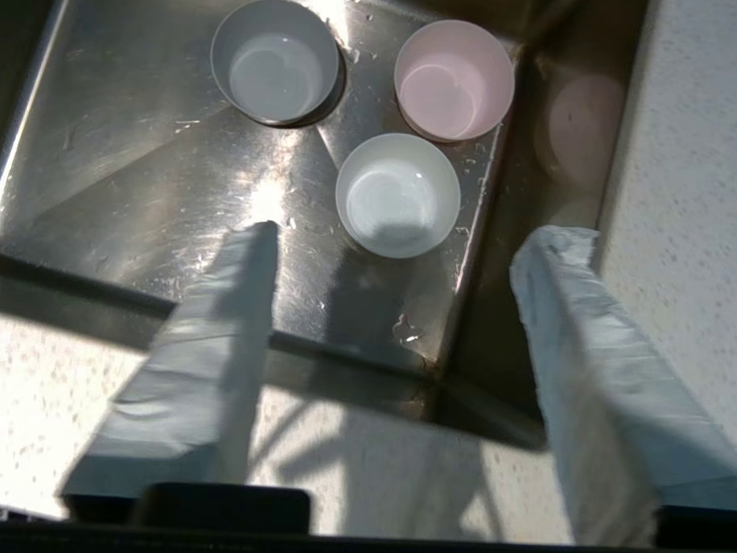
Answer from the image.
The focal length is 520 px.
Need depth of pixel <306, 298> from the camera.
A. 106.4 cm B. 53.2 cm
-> B.
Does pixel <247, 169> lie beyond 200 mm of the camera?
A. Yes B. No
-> A.
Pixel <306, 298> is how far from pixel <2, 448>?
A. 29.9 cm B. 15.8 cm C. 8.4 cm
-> A.
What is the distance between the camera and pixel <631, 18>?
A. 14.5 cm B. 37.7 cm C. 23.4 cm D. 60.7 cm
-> B.
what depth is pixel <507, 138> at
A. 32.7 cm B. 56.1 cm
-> B.
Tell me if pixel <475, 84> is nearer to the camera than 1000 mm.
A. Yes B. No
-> A.
